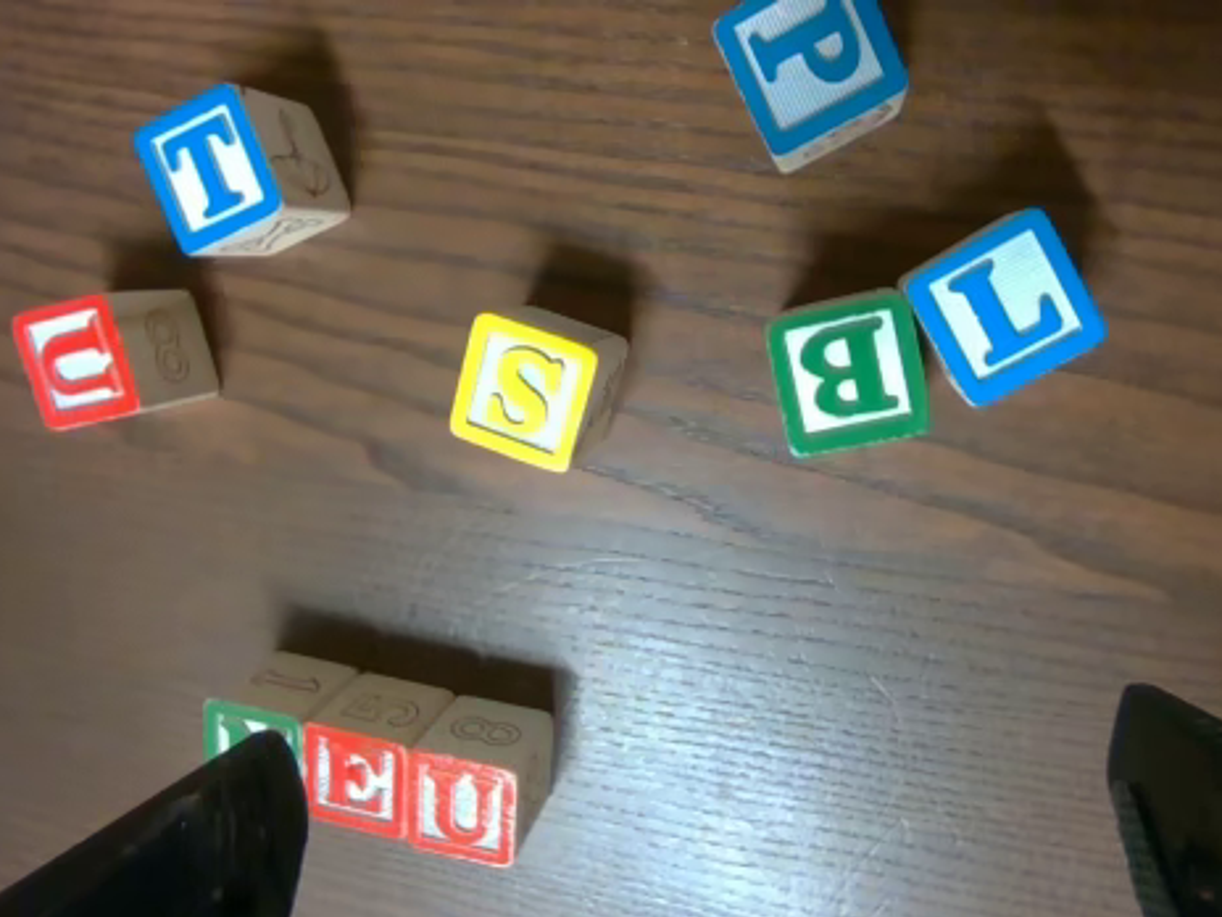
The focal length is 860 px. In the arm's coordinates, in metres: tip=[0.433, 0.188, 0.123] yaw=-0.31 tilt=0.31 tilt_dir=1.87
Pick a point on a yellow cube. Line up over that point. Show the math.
Yellow cube: at (543, 359)
Spot straight below the gripper: (774, 520)
Error right in the image ≈ -0.049 m
Error up in the image ≈ 0.042 m
Image right, in the arm's axes = (cos(yaw), sin(yaw)) = (cos(-0.31), sin(-0.31)) = (0.952, -0.305)
Image up, in the arm's axes = (-sin(yaw), cos(yaw)) = (0.305, 0.952)
Move = error right × image right + error up × image up = -0.049 × (0.952, -0.305) + 0.042 × (0.305, 0.952) = (-0.034, 0.055) m
Goal = tip + move = (0.433, 0.188) + (-0.034, 0.055) = (0.399, 0.243) m
Distance to move = √((-0.034)² + 0.055²) = 0.065 m
Lined up to begin with (within 0.02 m)? 0.065 ≥ 0.02, so no
